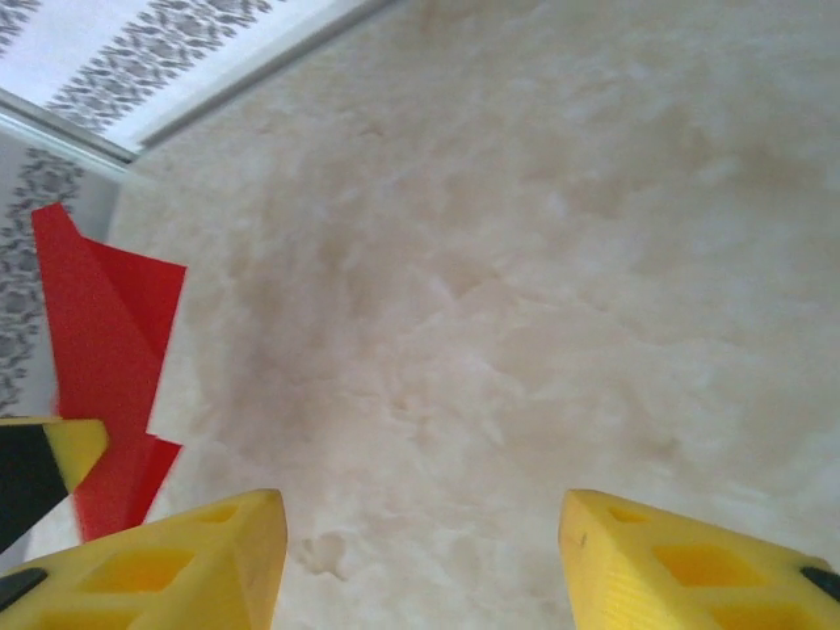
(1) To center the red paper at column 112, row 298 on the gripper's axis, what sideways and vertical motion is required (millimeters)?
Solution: Left by 167mm, down by 38mm.
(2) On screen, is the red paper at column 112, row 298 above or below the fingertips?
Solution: Above.
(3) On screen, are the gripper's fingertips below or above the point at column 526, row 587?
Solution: Above.
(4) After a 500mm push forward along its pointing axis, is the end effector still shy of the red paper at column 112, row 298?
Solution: No.
